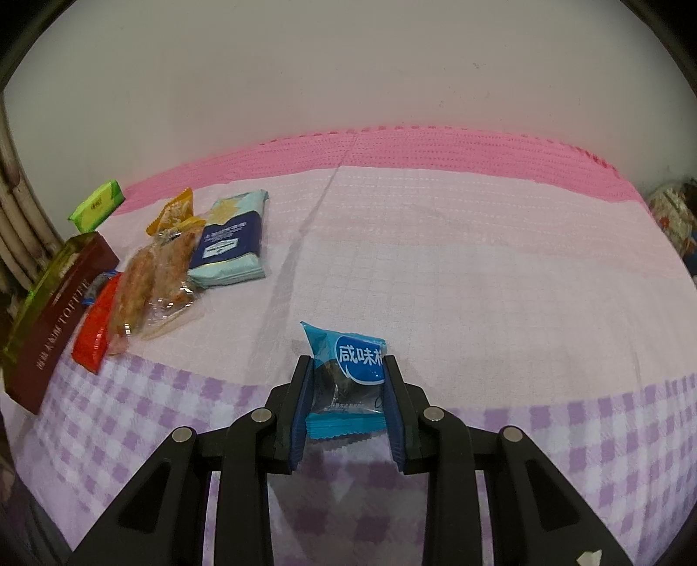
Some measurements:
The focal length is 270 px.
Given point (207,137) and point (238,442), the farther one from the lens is point (207,137).
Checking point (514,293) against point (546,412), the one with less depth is point (546,412).
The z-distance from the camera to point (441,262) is 17.1 cm.
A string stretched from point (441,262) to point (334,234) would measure 8.2 cm.
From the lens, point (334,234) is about 20.0 cm away.
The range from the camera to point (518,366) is 11.8 cm.
